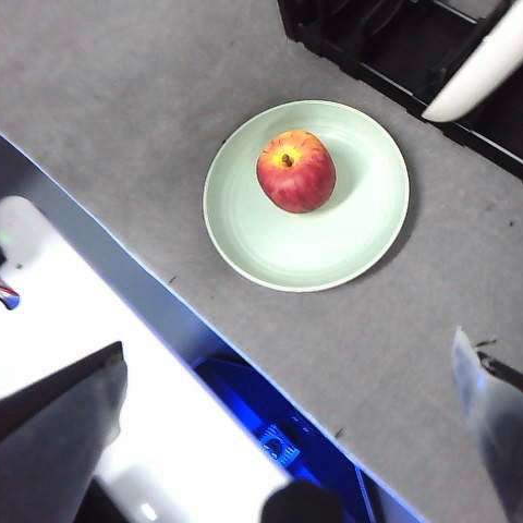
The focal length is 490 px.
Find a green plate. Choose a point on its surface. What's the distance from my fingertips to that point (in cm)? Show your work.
Where the fingertips would meet: pixel (293, 354), depth ≈ 13.4 cm
Green plate: pixel (318, 250), depth ≈ 47.7 cm
Forward = object depth − fingertip depth = 47.7 − 13.4 = 34.3 cm
Right of the fingertips ≈ 2.4 cm
Down from the fingertips ≈ -3.6 cm
Distance = √(forward² + right² + down²) = √(34.3² + 2.4² + (-3.6)²) = 34.6 cm
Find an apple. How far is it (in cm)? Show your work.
Position in the image: (296, 171)
Edges: (274, 139), (319, 206)
Apparent span = √((319 − 274)² + (206 − 139)²) = 81 px
Physical span ≈ 7.3 cm
Distance = focal length × physical span ÷ apparent span = 490 × 7.3 ÷ 81 = 44.2 cm
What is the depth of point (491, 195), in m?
0.470
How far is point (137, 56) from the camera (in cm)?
58.3
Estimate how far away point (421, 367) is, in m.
0.436
